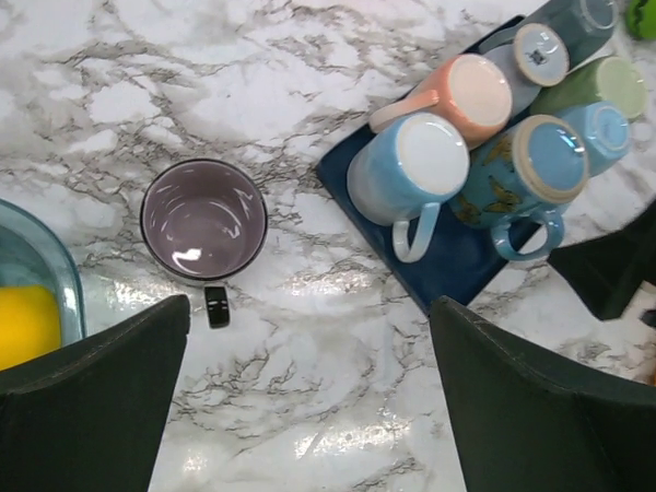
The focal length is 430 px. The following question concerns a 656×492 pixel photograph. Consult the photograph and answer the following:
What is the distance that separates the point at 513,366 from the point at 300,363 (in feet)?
1.076

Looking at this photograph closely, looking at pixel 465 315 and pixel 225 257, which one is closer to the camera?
pixel 465 315

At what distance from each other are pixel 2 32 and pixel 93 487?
16.89 inches

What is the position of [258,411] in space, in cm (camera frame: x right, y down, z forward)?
(-6.2, 14.7, 37.7)

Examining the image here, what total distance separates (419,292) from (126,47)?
1.202ft

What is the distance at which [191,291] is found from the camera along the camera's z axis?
14.86 inches

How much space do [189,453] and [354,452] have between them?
0.149 meters

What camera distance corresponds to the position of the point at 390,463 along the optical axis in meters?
0.406

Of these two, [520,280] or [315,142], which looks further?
[520,280]

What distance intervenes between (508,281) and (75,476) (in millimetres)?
474

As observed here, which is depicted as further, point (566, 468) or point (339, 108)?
point (339, 108)

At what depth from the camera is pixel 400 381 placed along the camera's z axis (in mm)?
423

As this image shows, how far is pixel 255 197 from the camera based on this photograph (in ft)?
1.056

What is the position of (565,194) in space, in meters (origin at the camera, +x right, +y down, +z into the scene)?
(0.211, -0.046, 0.379)

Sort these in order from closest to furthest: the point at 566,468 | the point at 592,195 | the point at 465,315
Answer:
1. the point at 566,468
2. the point at 465,315
3. the point at 592,195

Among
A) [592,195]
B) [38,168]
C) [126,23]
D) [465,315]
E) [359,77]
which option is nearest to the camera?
[465,315]

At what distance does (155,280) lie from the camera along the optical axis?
0.369 metres

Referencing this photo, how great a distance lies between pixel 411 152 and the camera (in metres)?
0.360

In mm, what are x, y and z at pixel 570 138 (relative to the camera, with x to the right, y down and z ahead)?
(220, -98, 388)

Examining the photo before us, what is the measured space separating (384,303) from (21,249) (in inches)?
12.58

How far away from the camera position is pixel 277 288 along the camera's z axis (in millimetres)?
401

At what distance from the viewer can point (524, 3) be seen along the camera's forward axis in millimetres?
566

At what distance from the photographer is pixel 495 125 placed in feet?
1.304
